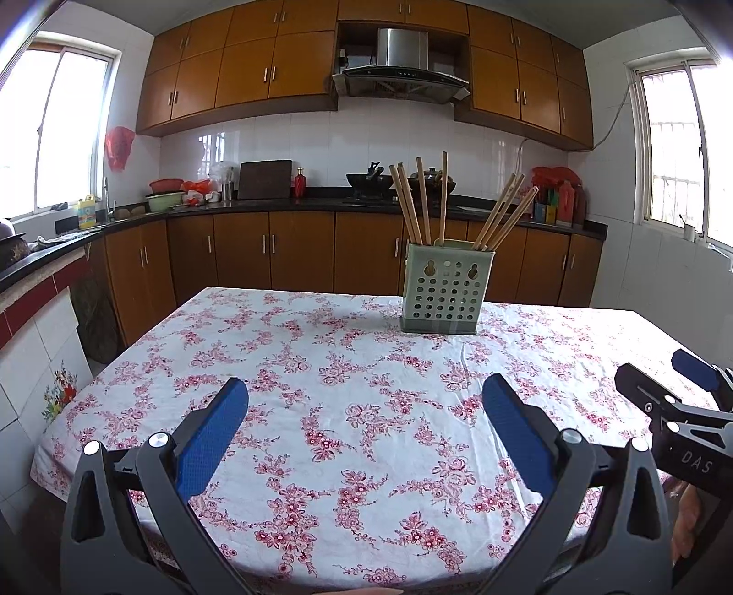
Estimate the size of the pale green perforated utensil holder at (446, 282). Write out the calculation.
Physical size ≈ 15.5 cm
Edges: (443, 333), (452, 239)
Apparent size = sqrt((452 - 443)^2 + (333 - 239)^2) = 94 px
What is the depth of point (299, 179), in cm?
186.2
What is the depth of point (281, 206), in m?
1.473
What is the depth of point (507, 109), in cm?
140.3
